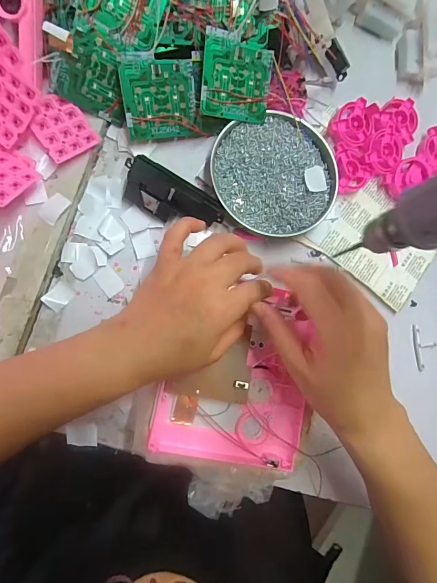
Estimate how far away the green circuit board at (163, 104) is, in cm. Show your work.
Edges: (150, 57), (150, 141)
Physical size ≈ 8.3 cm
Size in pixels = 141 - 57 = 84 px
Focal length ≈ 350 px
Distance from the camera = focal length × physical size / size in pixels = 350 × 8.3 / 84 = 34.6 cm
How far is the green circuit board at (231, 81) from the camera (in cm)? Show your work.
Edges: (232, 32), (220, 118)
Physical size ≈ 8.6 cm
Size in pixels = √((232 - 220)² + (118 - 32)²) = 87 px
Distance from the camera = focal length × physical size / size in pixels = 350 × 8.6 / 87 = 34.6 cm
